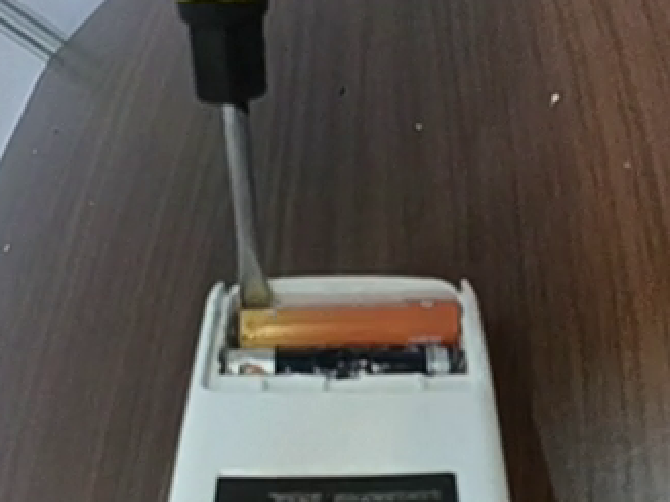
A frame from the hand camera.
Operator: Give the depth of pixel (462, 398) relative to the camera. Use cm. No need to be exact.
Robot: 11 cm.
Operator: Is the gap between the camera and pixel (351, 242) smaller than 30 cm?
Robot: Yes.
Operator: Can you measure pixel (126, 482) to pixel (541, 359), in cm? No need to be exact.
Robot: 14 cm.
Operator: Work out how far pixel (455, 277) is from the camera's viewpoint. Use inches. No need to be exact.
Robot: 6 in.
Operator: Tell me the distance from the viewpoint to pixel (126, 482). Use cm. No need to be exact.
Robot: 20 cm.
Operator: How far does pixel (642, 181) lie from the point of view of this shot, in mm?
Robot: 130 mm.
